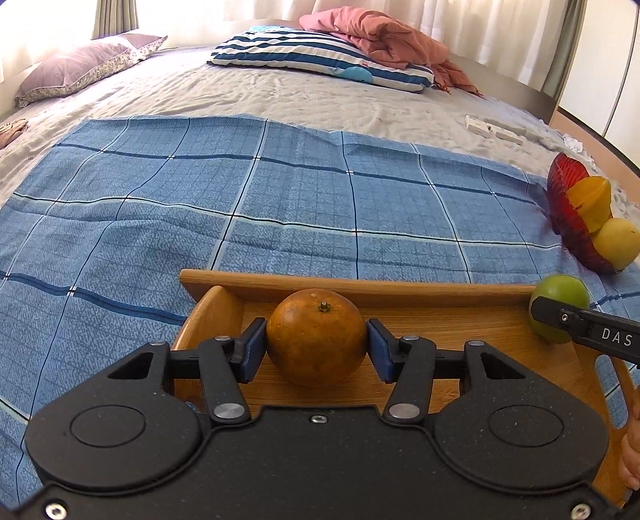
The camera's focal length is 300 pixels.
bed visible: Yes
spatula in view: No
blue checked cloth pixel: column 280, row 208
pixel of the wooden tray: column 440, row 320
